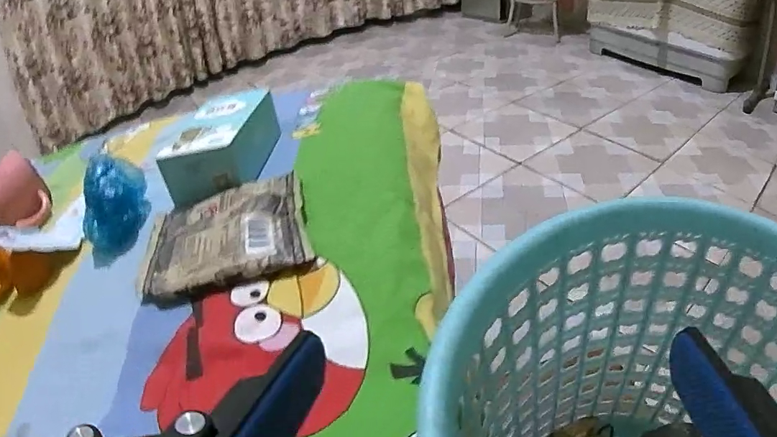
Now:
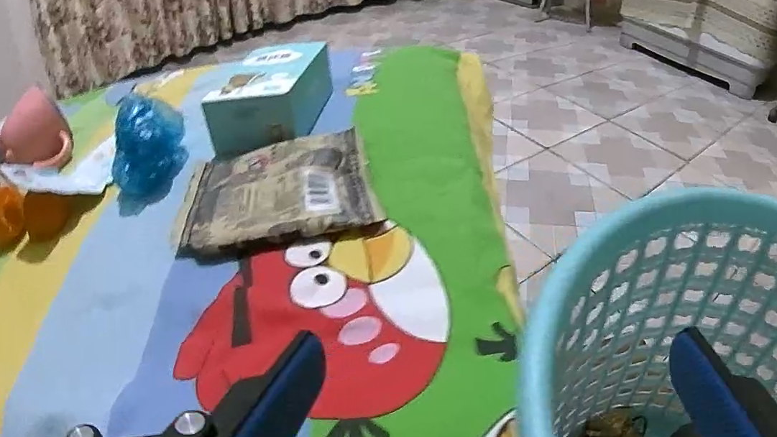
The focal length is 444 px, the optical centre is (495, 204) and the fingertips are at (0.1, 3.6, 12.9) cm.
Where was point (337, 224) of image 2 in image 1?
[273, 265]
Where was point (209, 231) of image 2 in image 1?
[166, 278]
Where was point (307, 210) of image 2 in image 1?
[247, 254]
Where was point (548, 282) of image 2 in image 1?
[451, 309]
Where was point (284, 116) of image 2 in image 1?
[228, 166]
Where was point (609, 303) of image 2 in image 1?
[537, 321]
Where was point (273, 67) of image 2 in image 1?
[219, 119]
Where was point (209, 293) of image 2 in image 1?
[168, 333]
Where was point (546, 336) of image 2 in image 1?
[446, 362]
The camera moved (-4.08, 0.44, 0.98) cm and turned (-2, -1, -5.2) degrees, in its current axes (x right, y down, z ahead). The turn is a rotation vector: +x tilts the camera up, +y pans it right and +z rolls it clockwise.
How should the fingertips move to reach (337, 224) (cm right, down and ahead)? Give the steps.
Same point in image 1: (273, 265)
Lens distortion: too large to triangulate
Depth ≈ 21.4 cm
Right of the camera ≈ -8.0 cm
Down from the camera ≈ 1.0 cm
From the fingertips = (right, down, depth) - fingertips = (-8.0, 1.0, 21.4) - (0.1, 3.6, 12.9) = (-8.1, -2.6, 8.5) cm
Would closing now pinch that exact spot? no
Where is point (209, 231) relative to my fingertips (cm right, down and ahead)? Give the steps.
Same point in image 1: (166, 278)
Lens distortion: too large to triangulate
Depth ≈ 20.2 cm
Right of the camera ≈ -15.3 cm
Down from the camera ≈ 1.4 cm
From the fingertips = (right, down, depth) - fingertips = (-15.3, 1.4, 20.2) - (0.1, 3.6, 12.9) = (-15.4, -2.2, 7.3) cm
Would closing now pinch that exact spot? no
